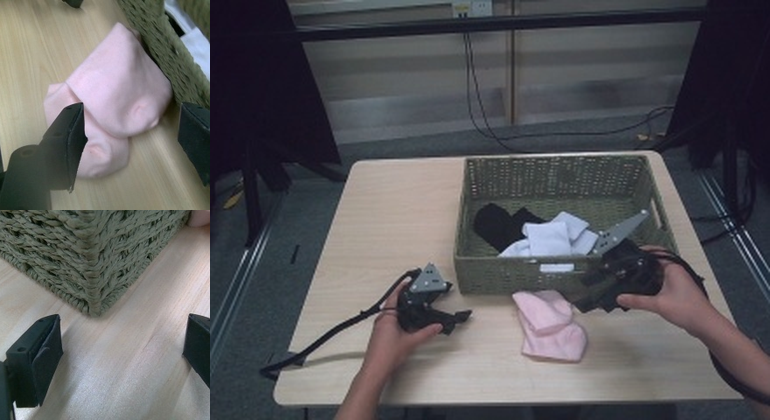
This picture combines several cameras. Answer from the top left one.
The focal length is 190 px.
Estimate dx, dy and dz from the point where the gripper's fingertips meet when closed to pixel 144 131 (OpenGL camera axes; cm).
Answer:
(2.3, -1.9, -6.9)

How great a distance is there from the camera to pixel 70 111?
3.73 inches

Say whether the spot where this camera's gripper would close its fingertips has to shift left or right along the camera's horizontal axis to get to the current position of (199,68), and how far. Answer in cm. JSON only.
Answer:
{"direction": "right", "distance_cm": 4.4}

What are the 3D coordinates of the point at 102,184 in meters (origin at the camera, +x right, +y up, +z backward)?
(-0.002, -0.073, -0.176)

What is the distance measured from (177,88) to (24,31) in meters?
0.224

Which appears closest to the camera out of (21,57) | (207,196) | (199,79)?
(199,79)

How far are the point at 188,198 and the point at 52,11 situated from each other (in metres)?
0.277

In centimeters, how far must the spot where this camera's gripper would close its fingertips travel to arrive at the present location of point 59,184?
5.5

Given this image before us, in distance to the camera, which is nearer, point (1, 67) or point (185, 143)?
point (185, 143)

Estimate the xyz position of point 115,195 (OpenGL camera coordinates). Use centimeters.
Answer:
(0.9, -8.1, -17.0)

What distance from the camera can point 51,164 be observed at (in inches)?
2.83

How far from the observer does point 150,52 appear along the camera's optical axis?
18.8cm

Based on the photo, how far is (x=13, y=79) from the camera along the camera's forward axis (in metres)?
0.245

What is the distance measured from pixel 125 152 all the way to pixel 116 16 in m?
0.166

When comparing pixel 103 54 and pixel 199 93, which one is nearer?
pixel 199 93

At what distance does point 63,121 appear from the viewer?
0.086 m

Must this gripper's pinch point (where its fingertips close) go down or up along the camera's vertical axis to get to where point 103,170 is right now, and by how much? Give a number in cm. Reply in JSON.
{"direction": "down", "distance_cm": 5.1}

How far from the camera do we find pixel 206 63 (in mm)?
160

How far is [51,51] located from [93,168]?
0.517 ft

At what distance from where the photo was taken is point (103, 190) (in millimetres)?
174

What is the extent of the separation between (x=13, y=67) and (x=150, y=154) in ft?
0.662

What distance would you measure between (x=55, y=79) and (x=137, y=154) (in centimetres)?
12.9

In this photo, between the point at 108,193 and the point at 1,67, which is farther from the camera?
the point at 1,67

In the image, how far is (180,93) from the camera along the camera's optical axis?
0.514 feet

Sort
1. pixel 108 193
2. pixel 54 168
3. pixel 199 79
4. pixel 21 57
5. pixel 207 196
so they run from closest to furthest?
1. pixel 54 168
2. pixel 199 79
3. pixel 207 196
4. pixel 108 193
5. pixel 21 57

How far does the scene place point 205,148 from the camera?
2.90 inches

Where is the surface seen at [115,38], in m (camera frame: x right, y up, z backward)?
(0.010, 0.063, -0.182)
